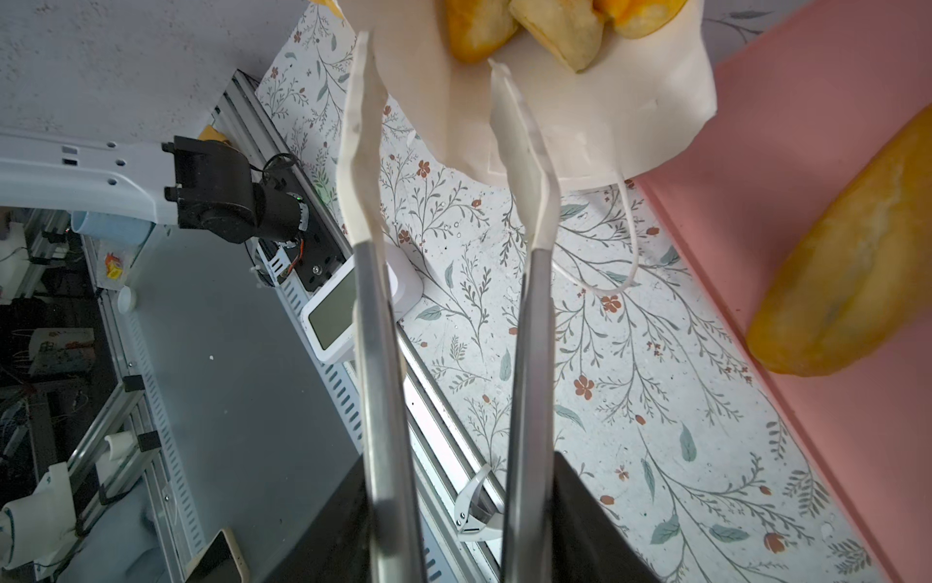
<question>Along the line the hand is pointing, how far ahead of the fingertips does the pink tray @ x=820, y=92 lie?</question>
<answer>Something like 20.8 centimetres.</answer>
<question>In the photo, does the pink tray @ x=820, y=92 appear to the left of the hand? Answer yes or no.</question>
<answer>no</answer>
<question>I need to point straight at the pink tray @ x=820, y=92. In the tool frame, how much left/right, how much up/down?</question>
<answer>Move 26.6 centimetres to the right and 9.8 centimetres up.</answer>
